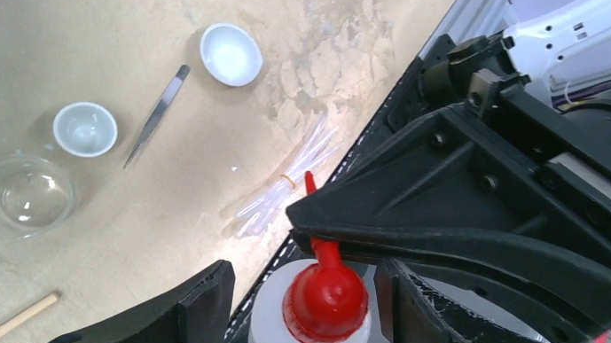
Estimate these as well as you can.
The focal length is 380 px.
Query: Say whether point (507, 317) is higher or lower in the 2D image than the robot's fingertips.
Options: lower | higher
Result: lower
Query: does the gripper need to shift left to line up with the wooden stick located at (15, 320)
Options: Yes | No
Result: Yes
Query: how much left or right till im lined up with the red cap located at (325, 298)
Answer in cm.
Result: 0.6 cm to the right.
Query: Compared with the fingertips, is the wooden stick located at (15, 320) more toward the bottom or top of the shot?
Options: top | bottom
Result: bottom
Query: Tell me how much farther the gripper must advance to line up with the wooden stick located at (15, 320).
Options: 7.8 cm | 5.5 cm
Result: 5.5 cm
